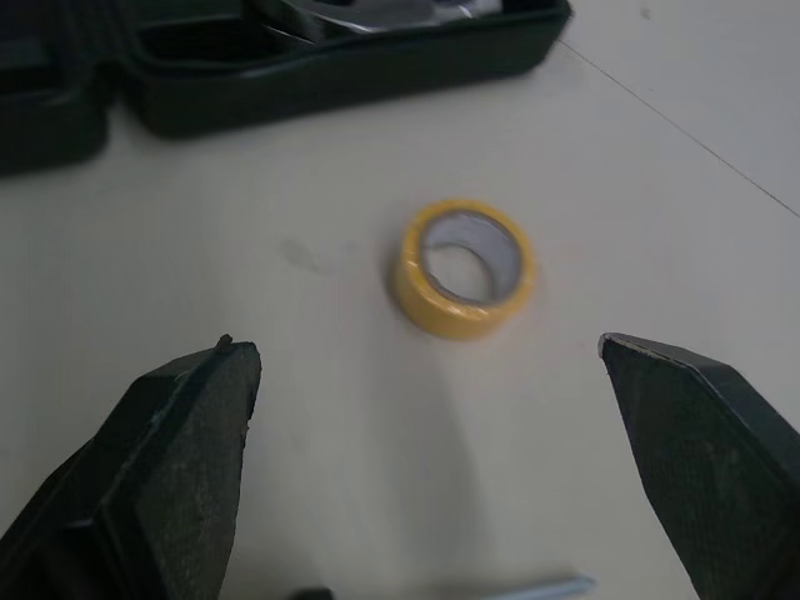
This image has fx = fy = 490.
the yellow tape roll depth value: 16.9 cm
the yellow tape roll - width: 4.4 cm
